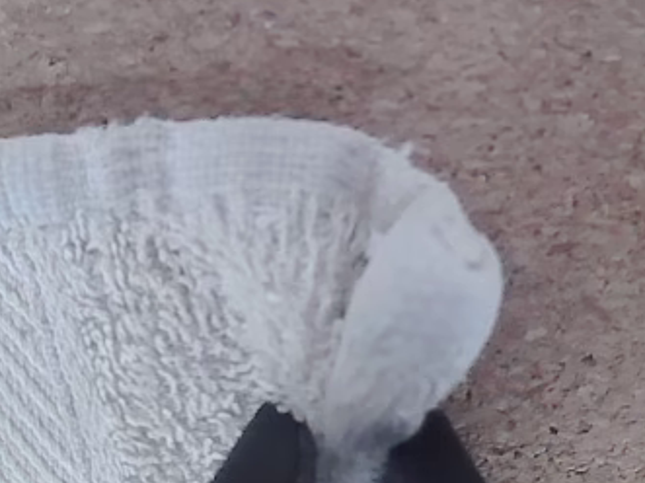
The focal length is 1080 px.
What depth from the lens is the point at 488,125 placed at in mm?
97

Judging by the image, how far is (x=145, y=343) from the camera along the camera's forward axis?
0.334 ft

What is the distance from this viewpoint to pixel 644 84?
95 millimetres

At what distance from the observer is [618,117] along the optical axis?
96 millimetres

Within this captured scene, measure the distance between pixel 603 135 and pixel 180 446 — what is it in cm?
5.1

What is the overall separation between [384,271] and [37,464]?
0.139ft

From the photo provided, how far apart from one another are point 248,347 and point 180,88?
0.025m

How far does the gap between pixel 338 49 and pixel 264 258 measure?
0.020m

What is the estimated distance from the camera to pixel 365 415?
0.322ft

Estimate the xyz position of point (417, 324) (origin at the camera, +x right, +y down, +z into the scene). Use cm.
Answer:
(0.9, 0.8, 9.8)

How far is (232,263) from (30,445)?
0.100 feet

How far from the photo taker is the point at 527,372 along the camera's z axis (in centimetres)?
10.2

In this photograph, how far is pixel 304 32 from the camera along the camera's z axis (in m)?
0.097

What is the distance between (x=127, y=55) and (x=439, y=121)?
0.098 feet

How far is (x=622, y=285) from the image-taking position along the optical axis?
0.099 m

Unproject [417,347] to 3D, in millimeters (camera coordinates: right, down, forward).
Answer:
(9, 10, 98)

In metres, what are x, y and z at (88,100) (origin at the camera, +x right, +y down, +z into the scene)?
(-0.023, -0.013, 0.101)

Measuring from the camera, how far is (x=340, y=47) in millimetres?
97
